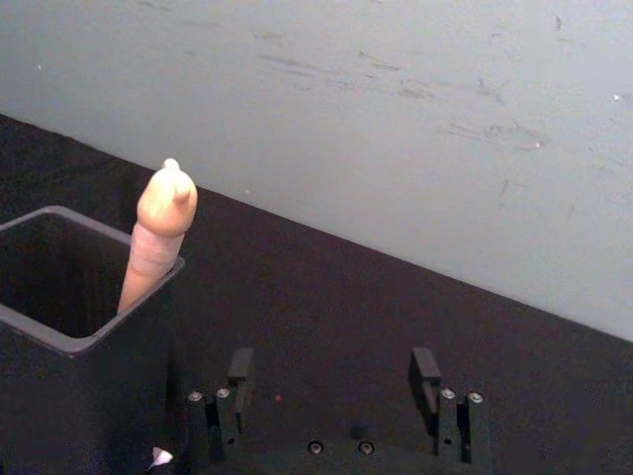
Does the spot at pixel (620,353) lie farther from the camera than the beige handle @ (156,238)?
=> yes
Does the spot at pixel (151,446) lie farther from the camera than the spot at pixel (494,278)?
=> no
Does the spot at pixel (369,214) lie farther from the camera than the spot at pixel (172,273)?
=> yes
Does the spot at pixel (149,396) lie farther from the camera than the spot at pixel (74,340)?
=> yes
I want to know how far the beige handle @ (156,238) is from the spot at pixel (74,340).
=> 3.7cm
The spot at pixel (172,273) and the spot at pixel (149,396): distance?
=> 6.2cm
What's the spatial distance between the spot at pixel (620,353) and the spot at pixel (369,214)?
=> 27.0cm
